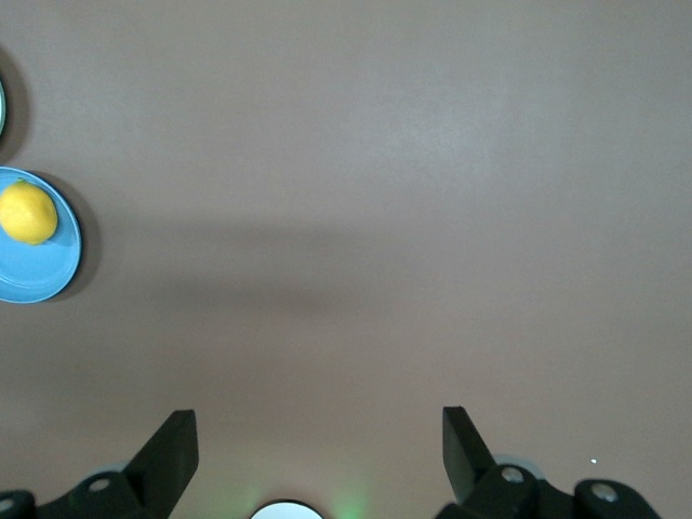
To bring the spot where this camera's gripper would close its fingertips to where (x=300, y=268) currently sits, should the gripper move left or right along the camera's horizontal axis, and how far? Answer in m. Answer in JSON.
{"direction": "left", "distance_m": 0.060}

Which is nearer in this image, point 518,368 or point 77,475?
point 518,368

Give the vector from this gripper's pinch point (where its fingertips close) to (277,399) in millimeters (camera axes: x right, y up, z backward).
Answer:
(-101, -158, -493)

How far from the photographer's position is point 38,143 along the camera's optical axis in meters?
0.590

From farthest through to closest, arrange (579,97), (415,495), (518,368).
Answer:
(415,495)
(518,368)
(579,97)

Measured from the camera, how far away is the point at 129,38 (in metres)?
0.556

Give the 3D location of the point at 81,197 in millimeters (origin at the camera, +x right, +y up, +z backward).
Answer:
(-389, 93, -604)

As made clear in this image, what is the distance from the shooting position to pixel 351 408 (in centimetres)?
65.4

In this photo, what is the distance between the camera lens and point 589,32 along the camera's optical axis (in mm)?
531

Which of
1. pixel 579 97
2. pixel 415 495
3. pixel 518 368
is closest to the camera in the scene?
pixel 579 97

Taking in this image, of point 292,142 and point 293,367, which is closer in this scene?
point 292,142

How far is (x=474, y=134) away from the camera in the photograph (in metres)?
0.562

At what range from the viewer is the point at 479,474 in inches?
4.42

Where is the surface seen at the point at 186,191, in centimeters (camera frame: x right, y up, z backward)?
(-23.1, 9.9, -59.6)

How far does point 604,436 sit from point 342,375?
0.420 metres

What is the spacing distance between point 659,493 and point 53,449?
989 millimetres

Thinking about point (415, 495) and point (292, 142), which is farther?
point (415, 495)

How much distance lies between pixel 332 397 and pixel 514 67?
1.757 ft

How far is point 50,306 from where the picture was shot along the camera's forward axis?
64.1 cm

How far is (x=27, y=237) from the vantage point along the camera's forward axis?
22.22 inches

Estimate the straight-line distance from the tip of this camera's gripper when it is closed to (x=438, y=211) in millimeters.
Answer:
462

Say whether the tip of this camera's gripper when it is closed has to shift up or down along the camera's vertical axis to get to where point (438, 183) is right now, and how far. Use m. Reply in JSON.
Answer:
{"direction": "up", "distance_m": 0.167}

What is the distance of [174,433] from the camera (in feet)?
0.429

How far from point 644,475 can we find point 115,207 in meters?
0.911

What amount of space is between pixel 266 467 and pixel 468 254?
47.2 centimetres

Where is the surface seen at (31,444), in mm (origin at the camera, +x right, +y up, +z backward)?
(-529, -307, -693)

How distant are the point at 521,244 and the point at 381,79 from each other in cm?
29.9
